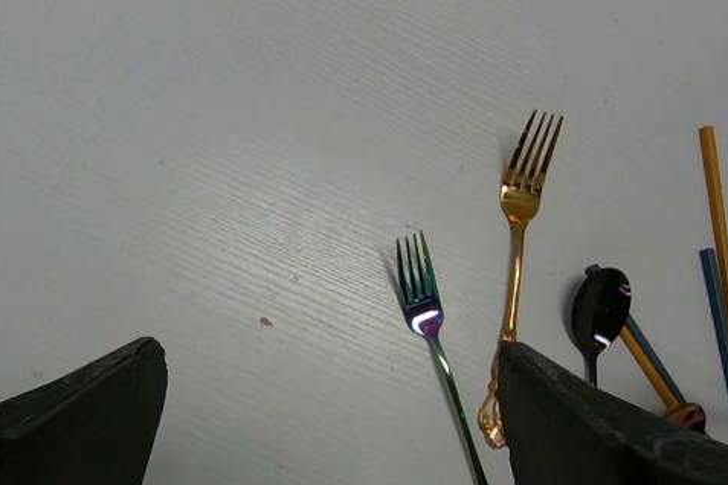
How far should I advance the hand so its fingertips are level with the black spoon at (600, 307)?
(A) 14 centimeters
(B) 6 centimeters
(A)

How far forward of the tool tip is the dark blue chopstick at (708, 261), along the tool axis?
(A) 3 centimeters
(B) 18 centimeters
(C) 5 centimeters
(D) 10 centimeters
(B)

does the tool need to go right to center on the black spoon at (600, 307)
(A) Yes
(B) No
(A)

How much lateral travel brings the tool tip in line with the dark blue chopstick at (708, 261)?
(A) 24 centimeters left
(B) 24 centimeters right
(B)

